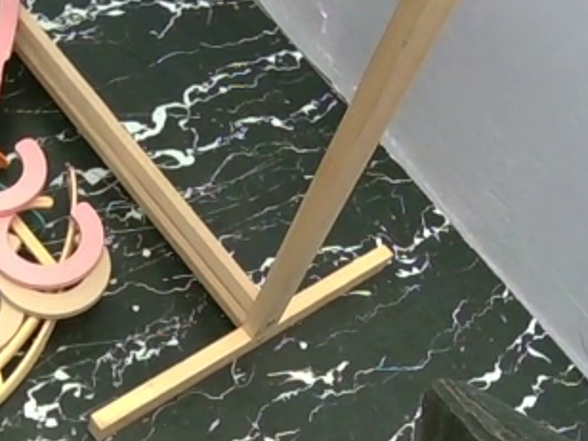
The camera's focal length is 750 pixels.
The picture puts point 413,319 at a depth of 0.60 meters.
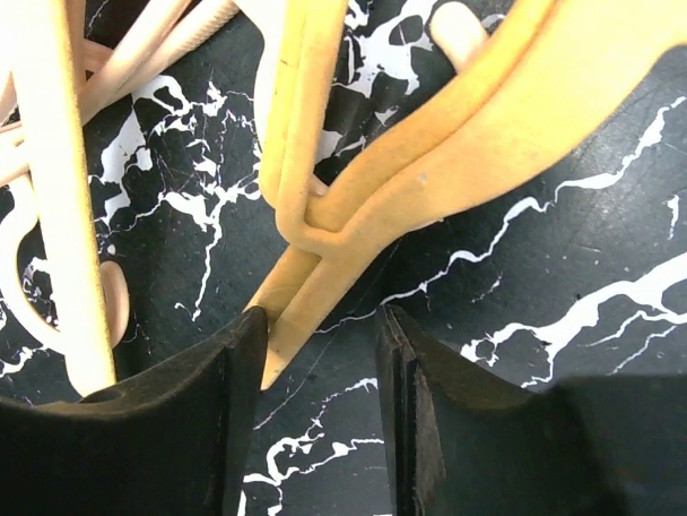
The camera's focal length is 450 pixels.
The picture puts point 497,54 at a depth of 0.09 meters.
